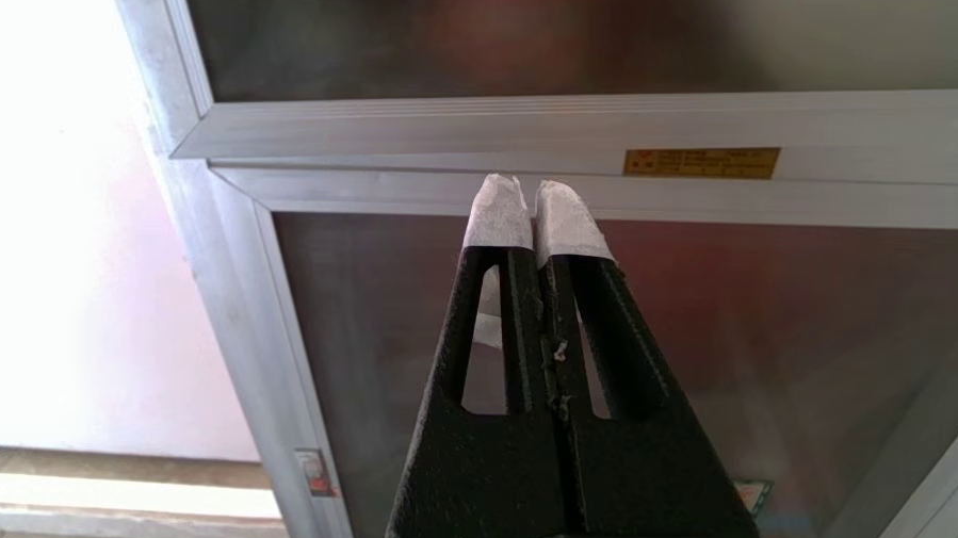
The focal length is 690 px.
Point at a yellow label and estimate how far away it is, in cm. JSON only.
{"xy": [678, 162], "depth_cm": 39.4}
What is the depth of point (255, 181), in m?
0.430
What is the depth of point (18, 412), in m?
1.019
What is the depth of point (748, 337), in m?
0.485
